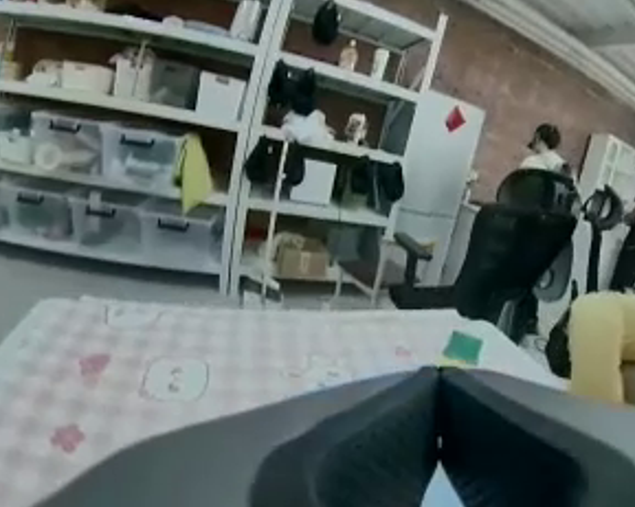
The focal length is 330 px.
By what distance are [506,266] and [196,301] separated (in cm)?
169.4

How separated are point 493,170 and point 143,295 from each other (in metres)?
2.992

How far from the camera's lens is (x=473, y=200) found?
2.916m

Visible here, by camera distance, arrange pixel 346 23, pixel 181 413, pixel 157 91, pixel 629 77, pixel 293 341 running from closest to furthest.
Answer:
pixel 181 413 < pixel 293 341 < pixel 157 91 < pixel 346 23 < pixel 629 77

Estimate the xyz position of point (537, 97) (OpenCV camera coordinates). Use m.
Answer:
(2.120, -1.565, 2.569)

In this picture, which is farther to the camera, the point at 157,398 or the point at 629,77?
the point at 629,77

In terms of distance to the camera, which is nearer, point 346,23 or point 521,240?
point 521,240

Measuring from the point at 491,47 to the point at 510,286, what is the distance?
8.211ft

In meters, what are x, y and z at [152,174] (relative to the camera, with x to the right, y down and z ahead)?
(-0.902, -0.396, 1.794)

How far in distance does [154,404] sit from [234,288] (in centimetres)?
180.7

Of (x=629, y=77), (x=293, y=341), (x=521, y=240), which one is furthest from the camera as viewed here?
(x=629, y=77)

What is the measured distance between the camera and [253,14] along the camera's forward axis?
1620mm

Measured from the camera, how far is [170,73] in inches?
67.05

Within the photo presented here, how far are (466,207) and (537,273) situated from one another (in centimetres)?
169.4

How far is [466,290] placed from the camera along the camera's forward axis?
42.15 inches

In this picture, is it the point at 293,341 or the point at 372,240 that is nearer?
the point at 293,341

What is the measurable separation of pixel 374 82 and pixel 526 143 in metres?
2.007

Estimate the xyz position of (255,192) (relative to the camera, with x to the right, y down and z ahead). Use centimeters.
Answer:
(-37.7, -36.3, 205.3)

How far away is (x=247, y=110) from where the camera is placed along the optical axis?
1.773 m

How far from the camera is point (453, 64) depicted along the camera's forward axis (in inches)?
93.51

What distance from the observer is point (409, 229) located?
7.382 feet

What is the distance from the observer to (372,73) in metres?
1.821

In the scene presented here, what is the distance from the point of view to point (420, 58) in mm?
2252
